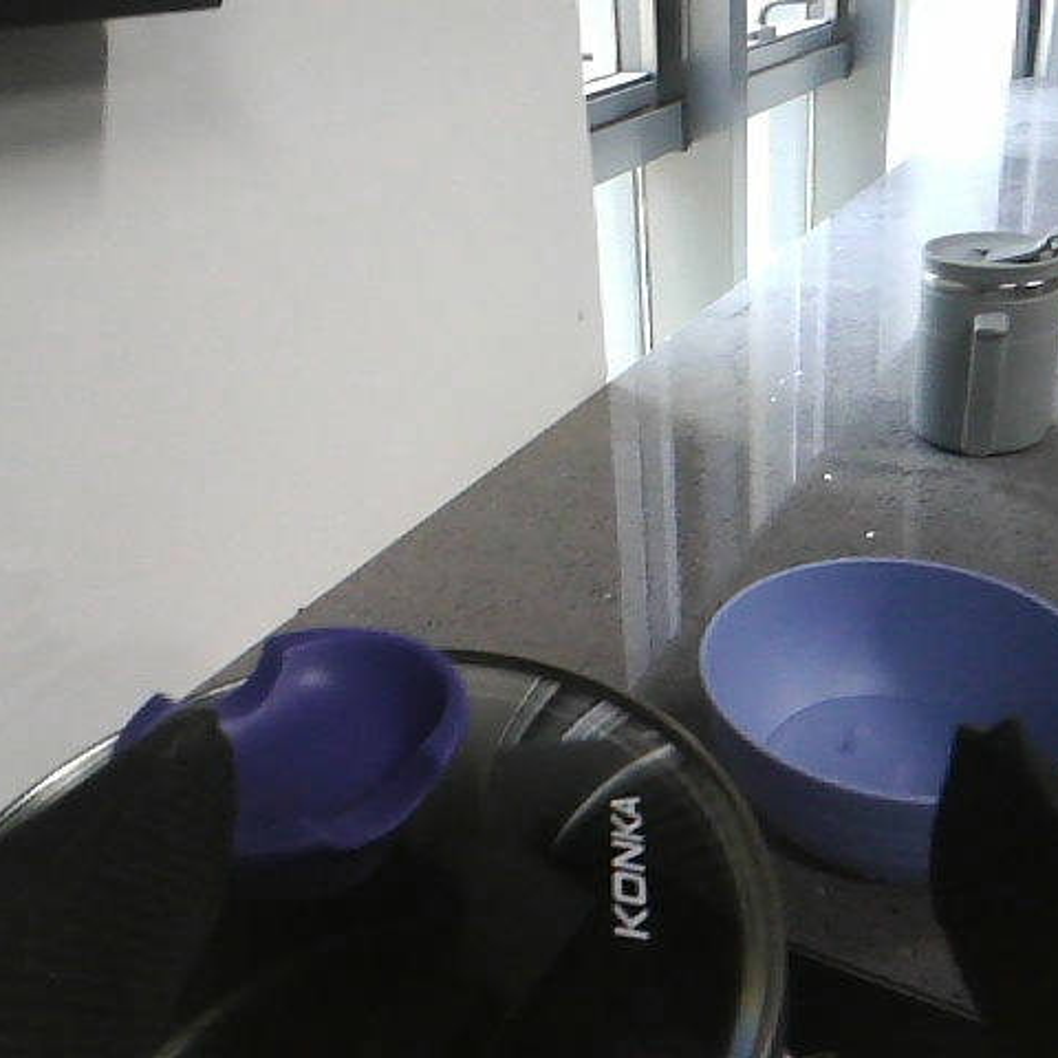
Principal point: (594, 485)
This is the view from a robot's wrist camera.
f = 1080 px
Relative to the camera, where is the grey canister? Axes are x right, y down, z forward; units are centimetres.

(23.7, -11.8, 64.8)

